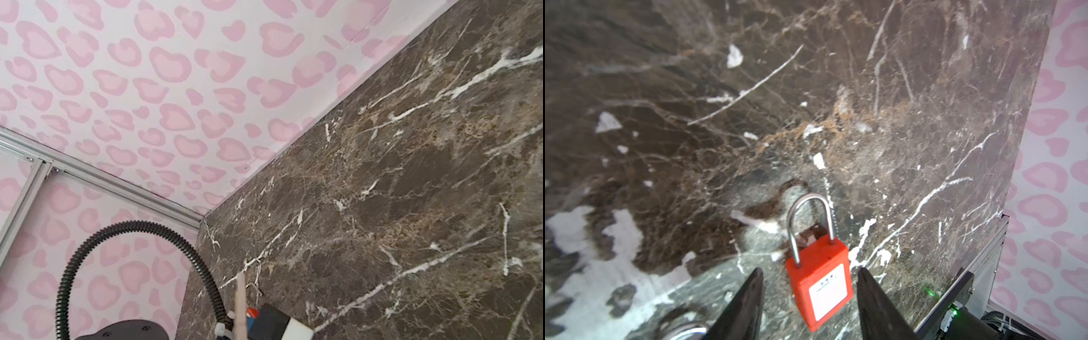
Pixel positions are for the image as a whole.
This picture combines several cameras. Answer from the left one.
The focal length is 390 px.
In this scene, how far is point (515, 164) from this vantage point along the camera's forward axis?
13.16 inches

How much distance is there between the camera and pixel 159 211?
3.155 feet

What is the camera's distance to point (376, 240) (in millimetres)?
429

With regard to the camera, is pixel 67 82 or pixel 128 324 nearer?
pixel 128 324

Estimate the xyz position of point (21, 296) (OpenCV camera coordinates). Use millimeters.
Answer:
(-510, 240, 738)

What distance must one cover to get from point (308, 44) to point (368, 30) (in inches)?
3.33

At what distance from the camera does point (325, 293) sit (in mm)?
465

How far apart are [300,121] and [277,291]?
0.28 m

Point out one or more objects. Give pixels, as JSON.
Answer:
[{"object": "key", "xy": [240, 327]}]

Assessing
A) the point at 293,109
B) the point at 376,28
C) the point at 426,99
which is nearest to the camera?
the point at 426,99

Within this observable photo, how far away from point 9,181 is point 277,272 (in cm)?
64.1

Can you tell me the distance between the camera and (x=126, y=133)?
31.14 inches

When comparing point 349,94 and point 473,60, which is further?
point 349,94

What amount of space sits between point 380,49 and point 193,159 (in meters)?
0.44

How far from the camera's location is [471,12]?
44.6 cm

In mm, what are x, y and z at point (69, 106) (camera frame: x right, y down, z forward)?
(-409, -119, 748)

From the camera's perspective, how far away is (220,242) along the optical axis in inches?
31.54

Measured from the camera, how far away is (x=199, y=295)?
78.9cm
